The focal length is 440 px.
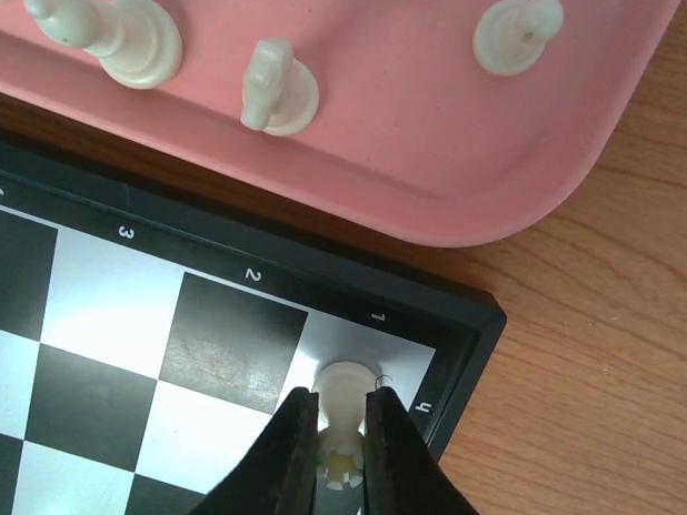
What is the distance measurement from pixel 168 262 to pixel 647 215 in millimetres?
123

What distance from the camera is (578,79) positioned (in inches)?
4.04

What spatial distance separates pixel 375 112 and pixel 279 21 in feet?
0.100

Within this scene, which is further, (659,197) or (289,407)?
(659,197)

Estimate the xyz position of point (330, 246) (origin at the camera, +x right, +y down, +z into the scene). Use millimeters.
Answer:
(-3, -3, 109)

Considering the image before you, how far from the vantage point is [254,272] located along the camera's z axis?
0.104 m

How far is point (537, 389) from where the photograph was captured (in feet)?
0.424

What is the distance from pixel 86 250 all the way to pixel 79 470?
0.216ft

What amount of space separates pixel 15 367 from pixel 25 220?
0.041 m

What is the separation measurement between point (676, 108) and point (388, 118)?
0.233ft

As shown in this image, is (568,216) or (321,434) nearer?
(321,434)

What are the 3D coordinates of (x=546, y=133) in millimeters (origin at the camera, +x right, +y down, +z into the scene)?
(50, -30, 106)

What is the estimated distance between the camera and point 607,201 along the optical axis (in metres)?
0.114

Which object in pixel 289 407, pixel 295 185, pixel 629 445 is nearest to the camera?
pixel 289 407

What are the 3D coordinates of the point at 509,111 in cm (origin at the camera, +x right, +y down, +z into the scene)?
(4.0, -3.5, 10.5)

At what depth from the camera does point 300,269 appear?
0.341 ft

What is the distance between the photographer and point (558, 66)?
10.2 centimetres

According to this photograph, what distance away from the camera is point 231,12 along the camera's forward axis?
101 mm

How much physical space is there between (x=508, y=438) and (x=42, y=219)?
14.3 centimetres

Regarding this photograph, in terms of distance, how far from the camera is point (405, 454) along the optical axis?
0.063 metres

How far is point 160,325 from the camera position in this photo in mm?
109

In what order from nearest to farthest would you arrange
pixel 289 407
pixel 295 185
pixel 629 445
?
pixel 289 407 < pixel 295 185 < pixel 629 445
